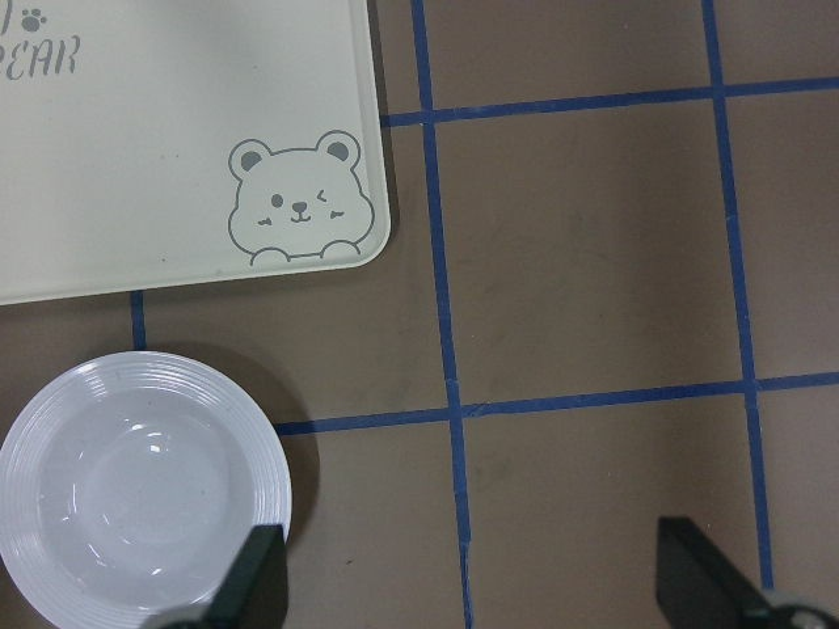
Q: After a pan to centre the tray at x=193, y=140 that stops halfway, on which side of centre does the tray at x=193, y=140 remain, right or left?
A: left
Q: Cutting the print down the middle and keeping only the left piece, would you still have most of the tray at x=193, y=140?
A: yes
